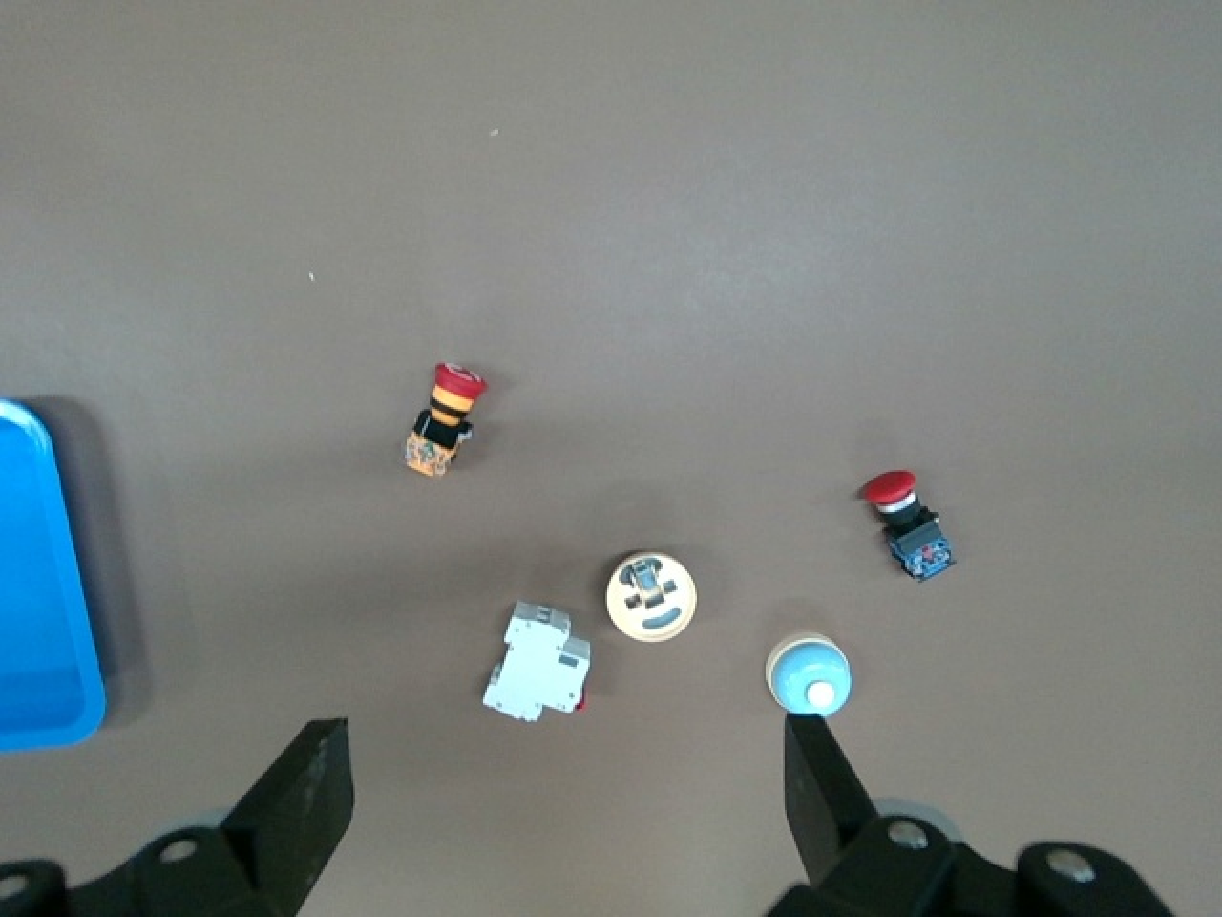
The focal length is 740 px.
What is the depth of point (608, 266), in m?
0.535
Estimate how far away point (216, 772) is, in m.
0.594
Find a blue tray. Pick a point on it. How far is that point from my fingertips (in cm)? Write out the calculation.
Where the fingertips would meet: pixel (566, 730), depth ≈ 16.4 cm
Blue tray: pixel (52, 696), depth ≈ 57.4 cm
Ahead = object depth - fingertip depth = 57.4 - 16.4 = 41.0 cm
Right of the fingertips ≈ -43.0 cm
Down from the fingertips ≈ 12.4 cm
Total distance = √(ahead² + right² + down²) = √(41.0² + (-43.0)² + 12.4²) = 60.7 cm
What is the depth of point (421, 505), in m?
0.562
